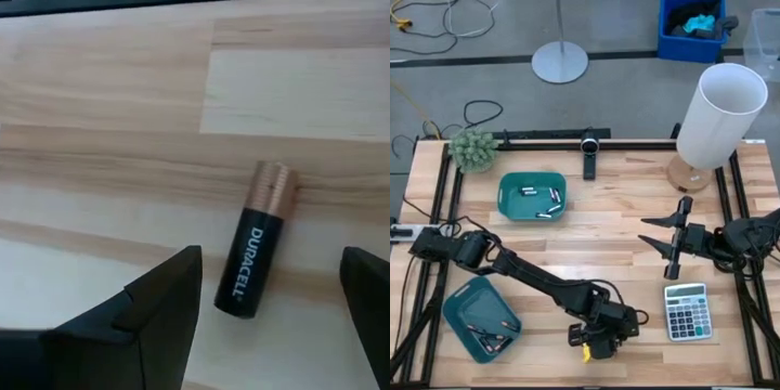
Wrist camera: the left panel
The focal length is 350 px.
| max dimension of the black-and-copper battery at column 253, row 238 (mm) | 48 |
| breadth of the black-and-copper battery at column 253, row 238 (mm) | 13 |
| the tabletop at column 379, row 98 ↔ the black-and-copper battery at column 253, row 238 distance (mm) | 61 |
| the tabletop at column 379, row 98 depth from viewpoint (mm) | 113 |
